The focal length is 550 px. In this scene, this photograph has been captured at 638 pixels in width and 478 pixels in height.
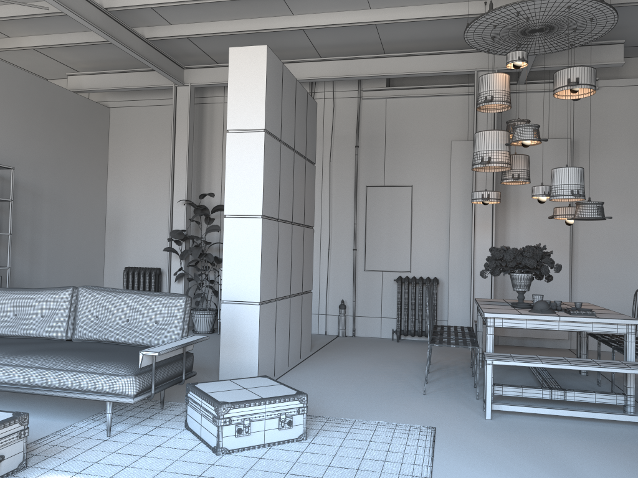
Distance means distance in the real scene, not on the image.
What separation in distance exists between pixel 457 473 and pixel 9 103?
7.37 m

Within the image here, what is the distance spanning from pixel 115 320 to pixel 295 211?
249cm

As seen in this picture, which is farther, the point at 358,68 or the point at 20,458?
the point at 358,68

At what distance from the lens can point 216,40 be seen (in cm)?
799

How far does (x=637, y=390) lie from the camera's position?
545 centimetres

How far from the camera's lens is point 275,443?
3.61m

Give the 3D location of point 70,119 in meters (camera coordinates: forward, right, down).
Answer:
(8.74, -3.94, -1.89)

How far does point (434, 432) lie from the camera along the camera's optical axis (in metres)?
3.97

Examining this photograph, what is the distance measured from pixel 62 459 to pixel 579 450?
10.8 ft

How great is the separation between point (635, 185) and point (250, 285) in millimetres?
5825

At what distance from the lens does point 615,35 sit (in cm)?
748

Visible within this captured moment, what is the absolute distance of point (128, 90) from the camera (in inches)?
355

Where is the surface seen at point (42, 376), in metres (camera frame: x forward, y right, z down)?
(3.74, -1.87, 0.93)

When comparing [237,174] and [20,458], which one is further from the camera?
[237,174]

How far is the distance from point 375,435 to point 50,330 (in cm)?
274

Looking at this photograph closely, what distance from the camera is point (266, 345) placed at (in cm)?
541

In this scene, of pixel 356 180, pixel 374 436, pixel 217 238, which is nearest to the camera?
pixel 374 436

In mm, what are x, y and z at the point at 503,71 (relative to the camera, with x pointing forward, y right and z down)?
(7642, 2546, -2322)

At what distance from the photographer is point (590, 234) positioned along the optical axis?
7.88m

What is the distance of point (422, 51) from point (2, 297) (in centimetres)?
642

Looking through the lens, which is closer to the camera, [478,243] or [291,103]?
[291,103]

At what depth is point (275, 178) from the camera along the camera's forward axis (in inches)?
220

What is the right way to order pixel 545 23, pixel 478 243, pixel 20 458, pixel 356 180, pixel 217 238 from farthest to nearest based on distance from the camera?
pixel 217 238 > pixel 356 180 > pixel 478 243 > pixel 545 23 > pixel 20 458
